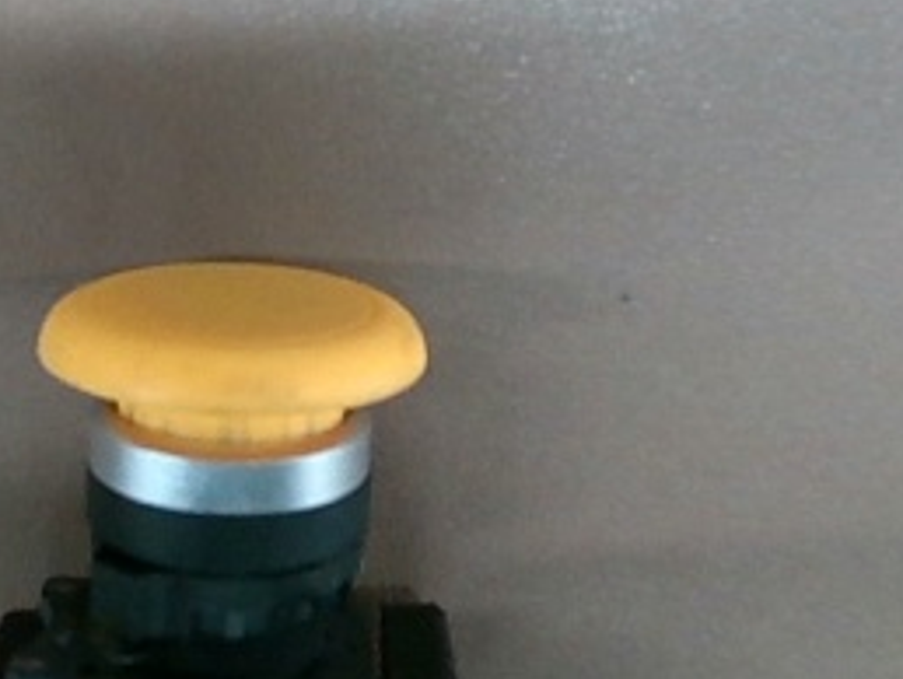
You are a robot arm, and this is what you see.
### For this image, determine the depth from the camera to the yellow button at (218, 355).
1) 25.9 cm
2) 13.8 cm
2)

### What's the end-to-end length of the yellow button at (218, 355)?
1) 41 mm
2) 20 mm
1)

